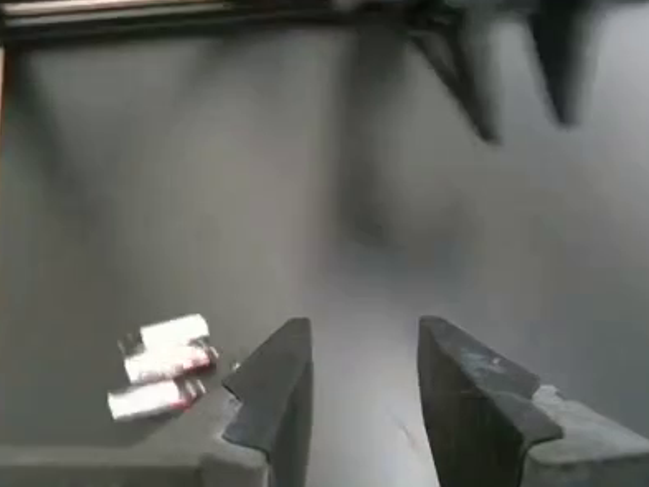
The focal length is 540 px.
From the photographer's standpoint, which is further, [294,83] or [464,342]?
[294,83]

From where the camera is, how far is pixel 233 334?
32.7cm

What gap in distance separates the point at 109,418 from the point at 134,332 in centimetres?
5.2

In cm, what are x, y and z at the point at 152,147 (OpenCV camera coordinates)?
(-12.9, -7.2, 39.6)

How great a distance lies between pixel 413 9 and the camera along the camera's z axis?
0.286 m

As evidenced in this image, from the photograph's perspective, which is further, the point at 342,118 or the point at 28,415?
the point at 342,118

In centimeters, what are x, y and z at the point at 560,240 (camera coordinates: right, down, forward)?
(17.0, -0.2, 38.8)

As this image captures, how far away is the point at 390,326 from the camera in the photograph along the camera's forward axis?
1.119 feet

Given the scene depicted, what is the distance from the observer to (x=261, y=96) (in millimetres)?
434

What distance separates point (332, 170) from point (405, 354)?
148 millimetres

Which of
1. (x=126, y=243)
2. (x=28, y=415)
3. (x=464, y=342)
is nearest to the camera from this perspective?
(x=464, y=342)

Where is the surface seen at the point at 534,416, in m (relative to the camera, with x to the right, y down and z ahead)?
(0.026, 0.021, 0.066)

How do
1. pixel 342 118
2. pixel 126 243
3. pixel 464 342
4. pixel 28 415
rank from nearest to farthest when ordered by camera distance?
pixel 464 342, pixel 28 415, pixel 126 243, pixel 342 118

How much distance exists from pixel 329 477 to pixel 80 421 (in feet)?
0.467

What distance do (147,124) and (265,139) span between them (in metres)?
0.091

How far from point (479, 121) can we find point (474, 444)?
23.4 centimetres

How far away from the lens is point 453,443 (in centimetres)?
8.3

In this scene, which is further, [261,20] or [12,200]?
[261,20]

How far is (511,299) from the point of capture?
358 mm

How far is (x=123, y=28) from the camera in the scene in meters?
0.452

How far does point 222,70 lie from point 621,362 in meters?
0.367

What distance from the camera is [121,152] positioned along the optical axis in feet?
1.281

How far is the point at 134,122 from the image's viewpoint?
40.6 centimetres
